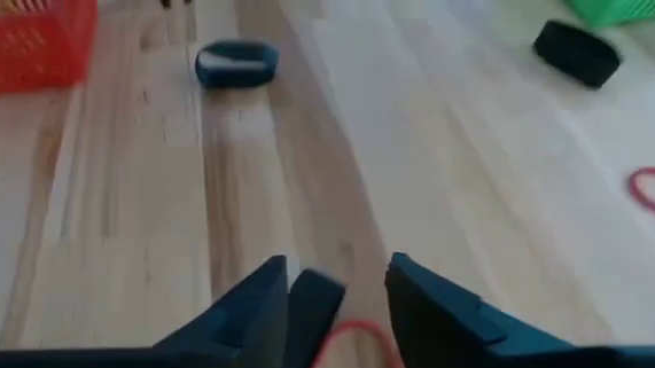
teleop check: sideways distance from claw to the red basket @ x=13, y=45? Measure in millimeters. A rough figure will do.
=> left 193 millimetres
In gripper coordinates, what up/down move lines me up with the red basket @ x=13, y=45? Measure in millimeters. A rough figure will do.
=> up 69 millimetres
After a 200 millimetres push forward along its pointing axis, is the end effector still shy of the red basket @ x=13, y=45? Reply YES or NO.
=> NO
